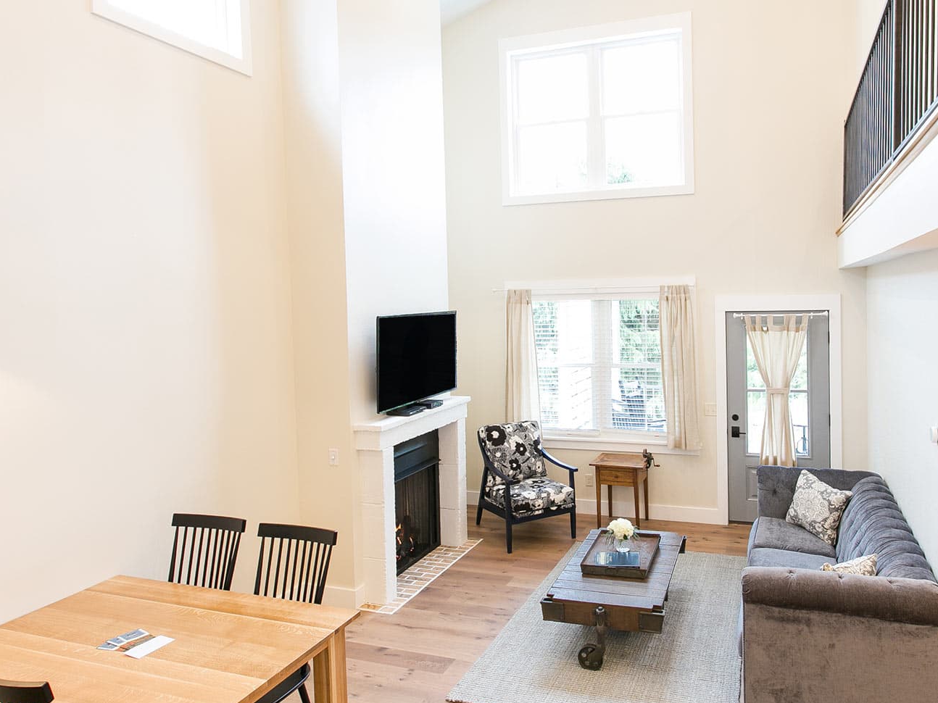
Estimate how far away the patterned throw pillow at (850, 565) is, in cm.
375.6
